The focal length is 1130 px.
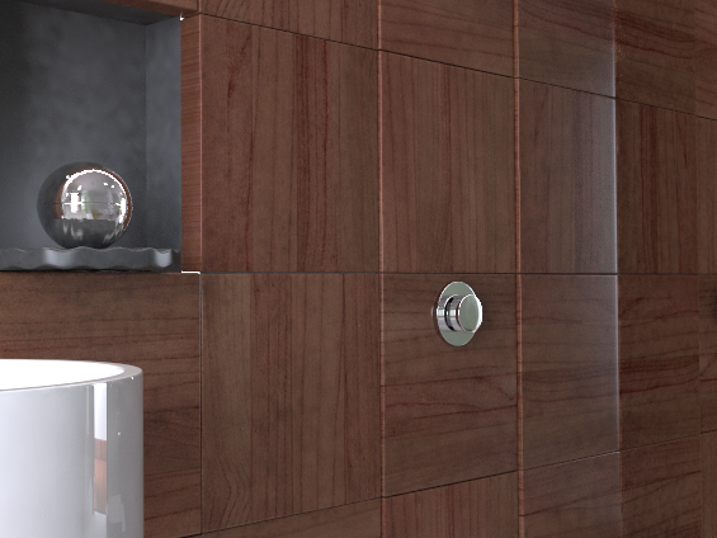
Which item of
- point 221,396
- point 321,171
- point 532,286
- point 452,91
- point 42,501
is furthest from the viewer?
point 532,286

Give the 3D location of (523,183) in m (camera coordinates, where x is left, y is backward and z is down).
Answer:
(-0.27, -1.83, -0.14)

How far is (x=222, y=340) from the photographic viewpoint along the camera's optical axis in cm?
140

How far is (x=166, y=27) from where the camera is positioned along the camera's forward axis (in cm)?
143

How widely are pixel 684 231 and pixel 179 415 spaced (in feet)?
3.29

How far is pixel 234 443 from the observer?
141cm

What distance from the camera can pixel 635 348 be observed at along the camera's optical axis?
2.00m

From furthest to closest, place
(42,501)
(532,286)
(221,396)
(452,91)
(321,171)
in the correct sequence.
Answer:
(532,286) > (452,91) > (321,171) > (221,396) > (42,501)

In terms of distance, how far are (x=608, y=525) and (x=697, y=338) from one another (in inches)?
14.5

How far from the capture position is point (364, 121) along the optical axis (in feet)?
5.19

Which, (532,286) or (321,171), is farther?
(532,286)

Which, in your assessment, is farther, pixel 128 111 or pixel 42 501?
pixel 128 111

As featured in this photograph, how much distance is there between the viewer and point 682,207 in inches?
76.3

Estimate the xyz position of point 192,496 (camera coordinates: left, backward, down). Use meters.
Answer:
(0.20, -1.36, 0.27)

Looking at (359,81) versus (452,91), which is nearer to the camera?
(359,81)

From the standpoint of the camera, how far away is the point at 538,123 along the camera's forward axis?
6.10 feet

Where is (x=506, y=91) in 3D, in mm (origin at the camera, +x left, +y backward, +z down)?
(-239, -1810, -285)

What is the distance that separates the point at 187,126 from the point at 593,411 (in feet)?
3.08

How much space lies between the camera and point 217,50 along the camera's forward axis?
140 centimetres

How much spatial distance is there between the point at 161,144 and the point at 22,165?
0.18 metres

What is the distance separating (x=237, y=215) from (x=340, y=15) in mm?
337

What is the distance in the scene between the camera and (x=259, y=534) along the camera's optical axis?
143cm

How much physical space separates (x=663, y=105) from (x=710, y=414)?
21.2 inches
